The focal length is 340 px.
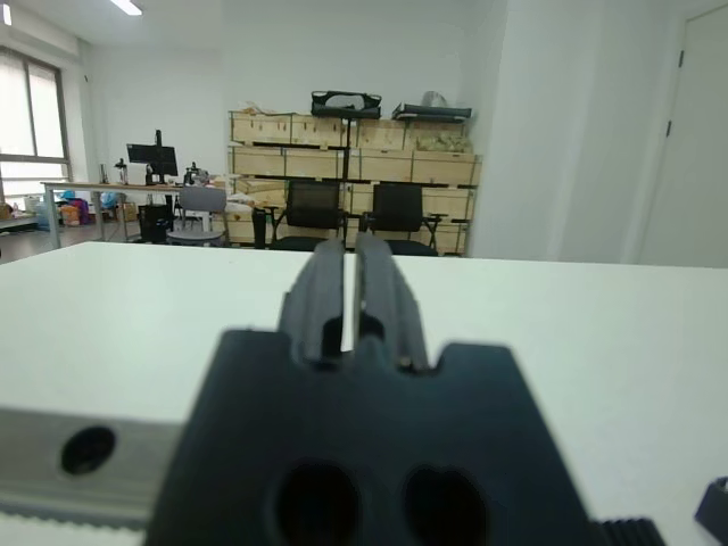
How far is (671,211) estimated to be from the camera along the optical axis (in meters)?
2.066

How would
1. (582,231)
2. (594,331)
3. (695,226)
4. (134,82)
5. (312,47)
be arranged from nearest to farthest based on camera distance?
(594,331), (695,226), (582,231), (312,47), (134,82)

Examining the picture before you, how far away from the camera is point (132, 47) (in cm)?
332.4

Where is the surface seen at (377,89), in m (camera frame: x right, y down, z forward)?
(0.280, -1.570, 2.841)

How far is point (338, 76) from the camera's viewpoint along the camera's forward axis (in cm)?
283.0

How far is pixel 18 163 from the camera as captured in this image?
3.327 m

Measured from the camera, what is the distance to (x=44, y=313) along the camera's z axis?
304 mm

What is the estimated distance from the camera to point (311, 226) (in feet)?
7.649

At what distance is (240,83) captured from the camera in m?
2.872

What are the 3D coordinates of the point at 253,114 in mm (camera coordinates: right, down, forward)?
(-695, -1226, 2566)

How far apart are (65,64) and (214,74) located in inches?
65.52

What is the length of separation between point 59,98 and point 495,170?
4499 millimetres

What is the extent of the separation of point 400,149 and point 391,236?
697 mm

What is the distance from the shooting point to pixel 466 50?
2.722m

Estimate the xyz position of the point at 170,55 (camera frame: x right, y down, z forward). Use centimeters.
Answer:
(-172.7, -218.1, 331.0)

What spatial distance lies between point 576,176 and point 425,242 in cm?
107.5

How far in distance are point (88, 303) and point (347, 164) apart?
239.6 centimetres

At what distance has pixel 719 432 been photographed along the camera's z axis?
0.191 meters

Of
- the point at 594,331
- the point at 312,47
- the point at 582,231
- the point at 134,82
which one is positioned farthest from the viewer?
the point at 134,82

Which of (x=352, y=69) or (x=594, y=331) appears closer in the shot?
(x=594, y=331)

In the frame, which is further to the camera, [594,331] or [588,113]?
[588,113]

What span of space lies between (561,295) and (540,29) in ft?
8.370

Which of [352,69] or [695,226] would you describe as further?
[352,69]
